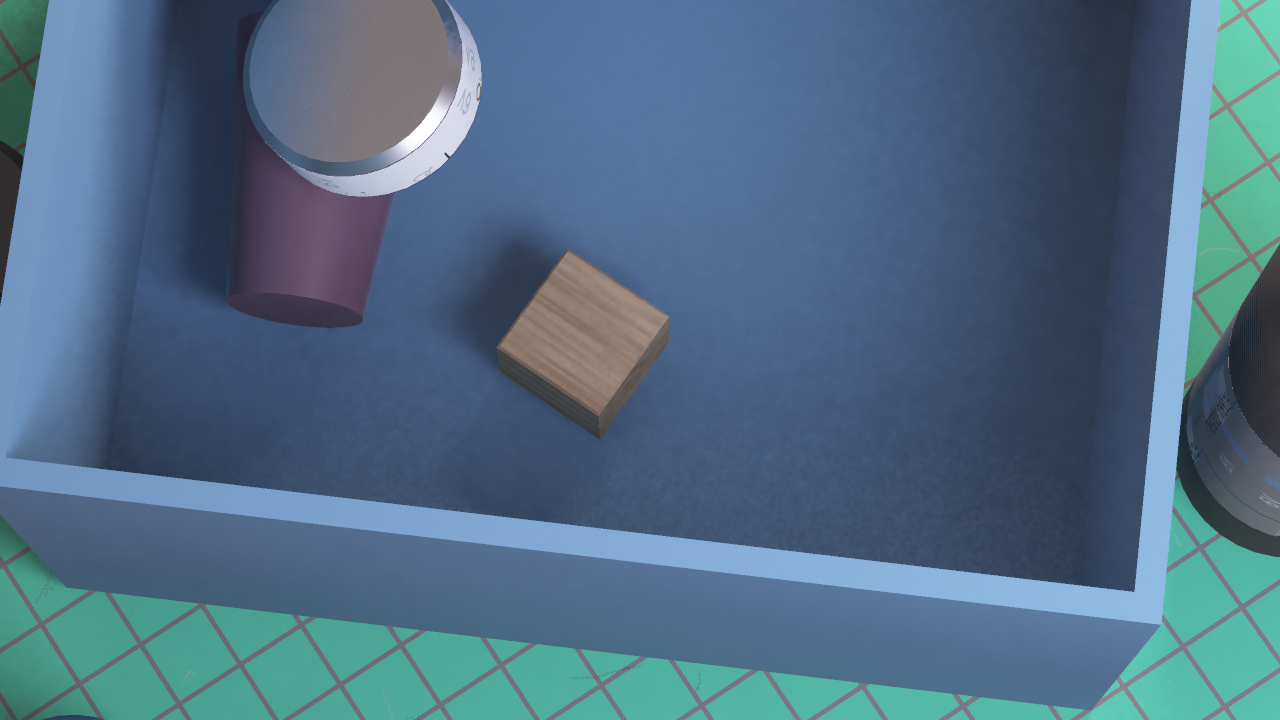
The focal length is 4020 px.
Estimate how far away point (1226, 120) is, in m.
1.602
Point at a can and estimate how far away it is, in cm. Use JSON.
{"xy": [362, 89], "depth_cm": 148.0}
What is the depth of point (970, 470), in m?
1.569
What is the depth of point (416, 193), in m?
1.594
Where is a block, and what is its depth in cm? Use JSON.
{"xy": [583, 343], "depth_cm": 153.2}
